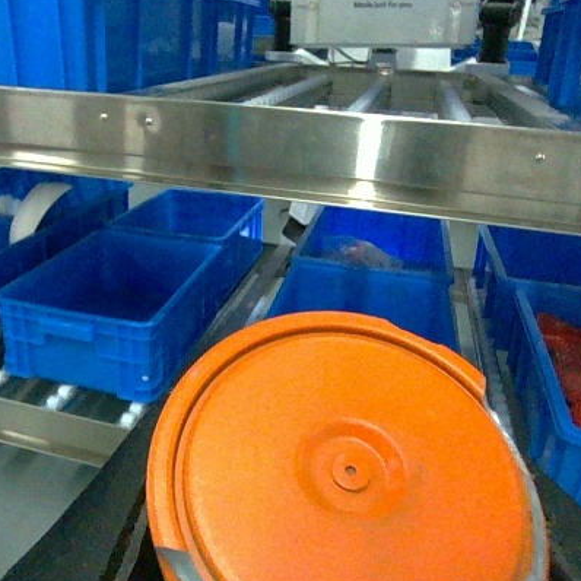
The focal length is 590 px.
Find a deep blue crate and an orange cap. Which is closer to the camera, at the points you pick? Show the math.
Deep blue crate: pixel (413, 302), depth ≈ 126.6 cm
Orange cap: pixel (336, 470), depth ≈ 6.7 cm
Comparison: 6.7 < 126.6
Closer to the camera: orange cap
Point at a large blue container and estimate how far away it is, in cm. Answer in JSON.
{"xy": [57, 18], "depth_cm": 67.8}
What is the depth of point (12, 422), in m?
1.055
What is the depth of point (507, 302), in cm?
123.6
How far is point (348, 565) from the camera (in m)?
0.063
